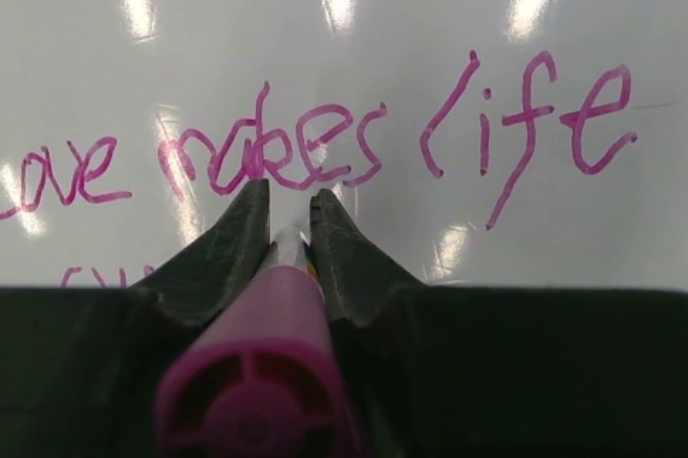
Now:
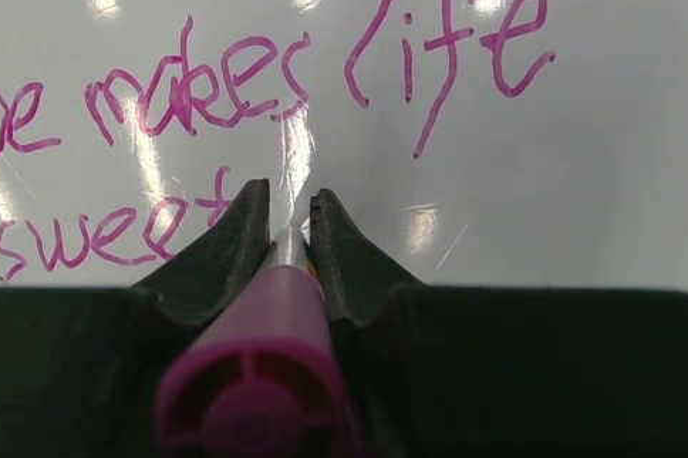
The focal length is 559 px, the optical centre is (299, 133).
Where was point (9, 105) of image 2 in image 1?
[82, 158]
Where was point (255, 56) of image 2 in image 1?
[330, 123]
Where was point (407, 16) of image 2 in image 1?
[486, 91]
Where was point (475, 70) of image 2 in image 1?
[553, 147]
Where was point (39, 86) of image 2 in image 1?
[112, 140]
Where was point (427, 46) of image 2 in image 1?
[505, 121]
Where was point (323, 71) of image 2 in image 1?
[398, 141]
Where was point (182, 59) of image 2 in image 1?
[257, 122]
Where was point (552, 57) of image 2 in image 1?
[634, 138]
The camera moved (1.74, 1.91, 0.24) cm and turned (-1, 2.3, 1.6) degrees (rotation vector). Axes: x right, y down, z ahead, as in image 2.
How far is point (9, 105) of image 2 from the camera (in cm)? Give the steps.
Match in image 1: (82, 158)
Lens distortion: small
With the camera's turn undone = (82, 158) rotated by (1, -2.3, -1.6) degrees = (57, 155)
Parallax in y = 155 - 105 = 50 px
Pixels from centre = 155 - 133 = 22 px
Depth = (focal length × move down - pixels from centre × move ahead) / parallax = (559 × 1.91 - 22 × 0.24) / 50 = (1067.69 - 5.28) / 50 = 1062.41 / 50 = 21.2 cm
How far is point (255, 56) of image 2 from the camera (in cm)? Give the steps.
Match in image 1: (330, 123)
Lens distortion: small
With the camera's turn undone = (330, 123) rotated by (1, -2.3, -1.6) degrees = (307, 113)
Parallax in y = 113 - 56 = 57 px
Pixels from centre = 113 - 133 = -20 px
Depth = (focal length × move down - pixels from centre × move ahead) / parallax = (559 × 1.91 - (-20) × 0.24) / 57 = (1067.69 - (-4.8)) / 57 = 1072.49 / 57 = 18.8 cm
